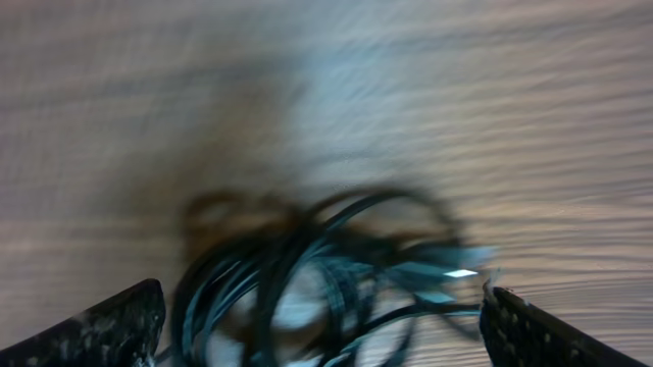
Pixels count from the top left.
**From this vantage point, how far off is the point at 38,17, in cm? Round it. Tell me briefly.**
The range from the camera to the point at 38,17 is 13 cm.

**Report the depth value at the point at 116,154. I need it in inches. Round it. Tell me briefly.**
The range from the camera to the point at 116,154 is 6 in.

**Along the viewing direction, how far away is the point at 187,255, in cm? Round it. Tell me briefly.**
The point at 187,255 has a depth from the camera of 16 cm.

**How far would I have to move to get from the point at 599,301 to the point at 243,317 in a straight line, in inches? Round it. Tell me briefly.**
Measured in 3D, the distance from the point at 599,301 to the point at 243,317 is 8 in.

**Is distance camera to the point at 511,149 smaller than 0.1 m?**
no

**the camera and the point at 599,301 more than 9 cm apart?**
yes

